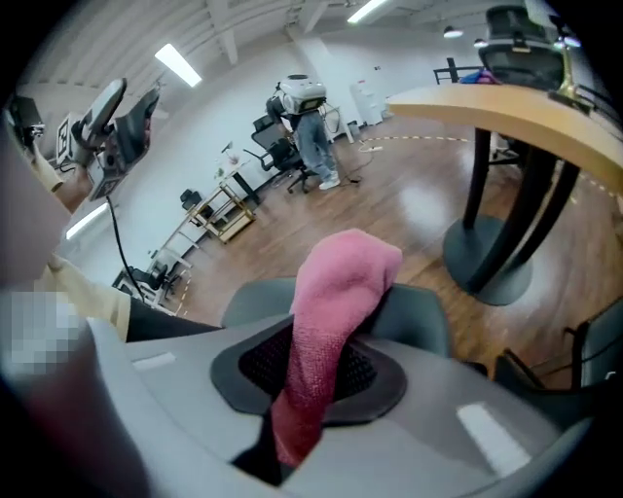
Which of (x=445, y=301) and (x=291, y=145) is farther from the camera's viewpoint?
(x=291, y=145)

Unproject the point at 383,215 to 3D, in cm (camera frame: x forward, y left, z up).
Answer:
(100.5, -51.4, 21.8)

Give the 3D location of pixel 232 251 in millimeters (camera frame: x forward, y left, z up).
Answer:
(1908, 1134, -88)

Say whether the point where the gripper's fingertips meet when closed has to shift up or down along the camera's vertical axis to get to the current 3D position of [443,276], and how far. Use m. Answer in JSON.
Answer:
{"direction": "down", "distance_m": 0.101}

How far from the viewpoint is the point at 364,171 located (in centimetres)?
151.8

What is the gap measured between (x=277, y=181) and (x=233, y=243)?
1671 mm

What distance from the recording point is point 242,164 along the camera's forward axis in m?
2.346

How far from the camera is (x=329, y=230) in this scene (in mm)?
1195

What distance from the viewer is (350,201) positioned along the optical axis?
1.290m

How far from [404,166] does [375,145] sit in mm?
965

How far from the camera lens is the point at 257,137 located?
5.314 ft

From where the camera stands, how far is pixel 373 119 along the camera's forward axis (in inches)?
103.55

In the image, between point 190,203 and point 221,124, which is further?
point 190,203

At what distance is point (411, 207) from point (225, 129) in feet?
11.907

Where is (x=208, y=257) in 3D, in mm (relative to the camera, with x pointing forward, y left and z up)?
(2295, 1857, -217)

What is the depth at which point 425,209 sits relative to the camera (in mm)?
839

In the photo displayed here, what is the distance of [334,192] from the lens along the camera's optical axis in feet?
5.058

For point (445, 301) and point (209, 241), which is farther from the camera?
point (209, 241)

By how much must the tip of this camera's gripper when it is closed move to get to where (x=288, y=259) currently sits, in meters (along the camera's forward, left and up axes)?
(1.111, 0.197, -0.065)

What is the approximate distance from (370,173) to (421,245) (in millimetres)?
1053

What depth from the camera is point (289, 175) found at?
2.794 m

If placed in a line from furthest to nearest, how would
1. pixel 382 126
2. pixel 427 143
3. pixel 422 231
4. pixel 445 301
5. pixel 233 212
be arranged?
1. pixel 233 212
2. pixel 382 126
3. pixel 427 143
4. pixel 422 231
5. pixel 445 301

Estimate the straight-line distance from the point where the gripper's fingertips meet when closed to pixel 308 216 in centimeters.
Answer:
141.8

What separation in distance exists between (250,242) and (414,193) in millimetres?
1806

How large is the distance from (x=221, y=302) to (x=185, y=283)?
5.646ft

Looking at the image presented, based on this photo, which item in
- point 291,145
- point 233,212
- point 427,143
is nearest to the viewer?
point 427,143

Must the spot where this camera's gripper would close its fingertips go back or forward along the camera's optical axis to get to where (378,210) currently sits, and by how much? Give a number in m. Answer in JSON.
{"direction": "forward", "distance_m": 0.952}
